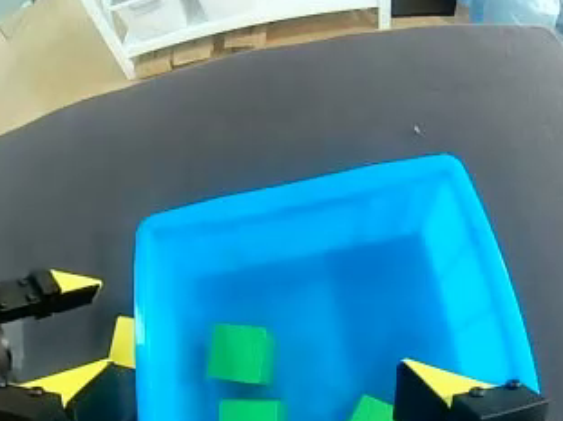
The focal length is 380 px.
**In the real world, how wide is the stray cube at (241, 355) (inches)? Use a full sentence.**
The stray cube at (241, 355) has a width of 1.3 in.

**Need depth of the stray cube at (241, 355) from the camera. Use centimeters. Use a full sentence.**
Along the camera's viewing axis, the stray cube at (241, 355) is 18.9 cm out.

